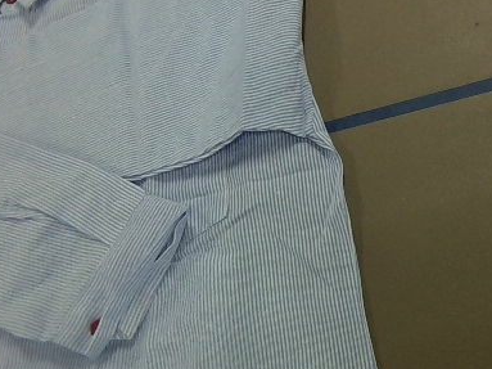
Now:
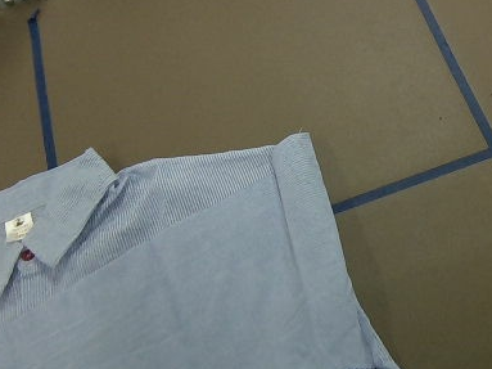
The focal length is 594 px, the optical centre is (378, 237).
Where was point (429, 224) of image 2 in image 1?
[438, 157]
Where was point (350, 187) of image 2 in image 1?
[349, 103]
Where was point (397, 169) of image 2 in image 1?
[411, 84]
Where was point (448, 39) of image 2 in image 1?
out of view
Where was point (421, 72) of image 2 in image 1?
out of view
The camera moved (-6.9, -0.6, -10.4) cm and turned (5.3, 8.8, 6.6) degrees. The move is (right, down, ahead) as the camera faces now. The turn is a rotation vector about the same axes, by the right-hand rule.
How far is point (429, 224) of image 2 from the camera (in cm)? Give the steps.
In image 1: (438, 157)
Lens distortion: small
Corrected for the turn = (438, 157) rotated by (-5.3, -8.8, -6.6) degrees = (340, 211)
Disparity in x = 340 − 429 = -89 px
Pixels from centre = 340 − 378 = -38 px
Depth = (focal length × move right − pixels from centre × move ahead) ÷ disparity = (594 × (-6.9) − (-38) × (-10.4)) ÷ (-89) = (-4098.6 − 395.2) ÷ (-89) = -4493.8 ÷ (-89) = 50.5 cm
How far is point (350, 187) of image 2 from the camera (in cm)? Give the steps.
In image 1: (349, 103)
Lens distortion: small
Corrected for the turn = (349, 103) rotated by (-5.3, -8.8, -6.6) degrees = (245, 167)
Disparity in x = 245 − 350 = -105 px
Pixels from centre = 245 − 378 = -133 px
Depth = (focal length × move right − pixels from centre × move ahead) ÷ disparity = (594 × (-6.9) − (-133) × (-10.4)) ÷ (-105) = (-4098.6 − 1383.2) ÷ (-105) = -5481.8 ÷ (-105) = 52.2 cm
